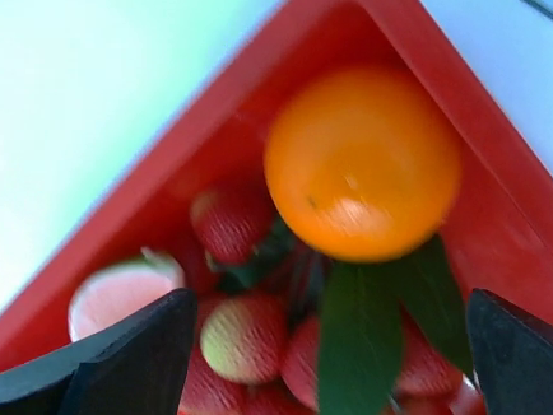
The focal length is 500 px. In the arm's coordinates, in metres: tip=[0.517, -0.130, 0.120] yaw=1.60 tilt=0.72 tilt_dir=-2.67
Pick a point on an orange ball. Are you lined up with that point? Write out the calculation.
Orange ball: pixel (362, 149)
Spot straight below the gripper: (371, 263)
Offset right in the image ≈ 0.000 m
Offset up in the image ≈ 0.043 m
Image right, in the arm's axes = (cos(yaw), sin(yaw)) = (cos(1.60), sin(1.60)) = (-0.029, 1.000)
Image up, in the arm's axes = (-sin(yaw), cos(yaw)) = (-1.000, -0.029)
Move = offset right × image right + offset up × image up = 0.000 × (-0.029, 1.000) + 0.043 × (-1.000, -0.029) = (-0.043, -0.001) m
Goal = tip + move = (0.517, -0.130) + (-0.043, -0.001) = (0.474, -0.131) m
Distance to move = √((-0.043)² + (-0.001)²) = 0.043 m
Lined up (within 0.02 m)? 0.043 ≥ 0.02, so no
